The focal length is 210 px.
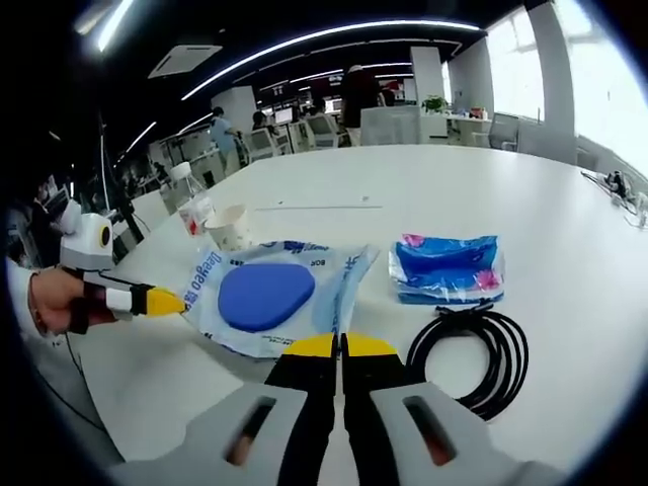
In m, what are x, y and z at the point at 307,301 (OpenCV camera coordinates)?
(-0.023, 0.054, 0.171)

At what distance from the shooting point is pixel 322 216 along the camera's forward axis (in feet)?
1.328

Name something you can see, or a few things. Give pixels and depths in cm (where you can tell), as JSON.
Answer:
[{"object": "paper cup", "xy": [231, 229], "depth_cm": 26.4}, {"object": "pouch", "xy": [269, 298], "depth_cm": 17.8}, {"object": "coiled black cable", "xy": [472, 353]}, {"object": "blue packet", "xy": [448, 268], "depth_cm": 22.2}, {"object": "white table", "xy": [567, 252]}, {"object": "water bottle", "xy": [191, 207]}]

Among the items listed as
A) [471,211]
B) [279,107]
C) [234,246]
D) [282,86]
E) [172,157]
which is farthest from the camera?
[172,157]

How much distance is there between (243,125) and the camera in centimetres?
482.3

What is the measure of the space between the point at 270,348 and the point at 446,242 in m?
0.252

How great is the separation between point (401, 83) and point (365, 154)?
5574 mm

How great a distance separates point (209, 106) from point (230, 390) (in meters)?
6.671

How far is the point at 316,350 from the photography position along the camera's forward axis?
8.5cm

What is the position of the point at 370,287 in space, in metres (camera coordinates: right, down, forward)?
(0.041, 0.059, 0.240)

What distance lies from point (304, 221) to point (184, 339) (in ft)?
0.949

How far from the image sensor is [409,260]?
23.3 cm

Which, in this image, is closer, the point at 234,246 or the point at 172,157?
the point at 234,246

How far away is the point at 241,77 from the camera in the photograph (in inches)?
164.08

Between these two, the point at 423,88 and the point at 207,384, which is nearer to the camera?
the point at 207,384

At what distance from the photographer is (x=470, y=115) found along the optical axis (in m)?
2.447

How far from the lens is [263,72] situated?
4290 mm

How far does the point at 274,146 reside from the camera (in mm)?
2788
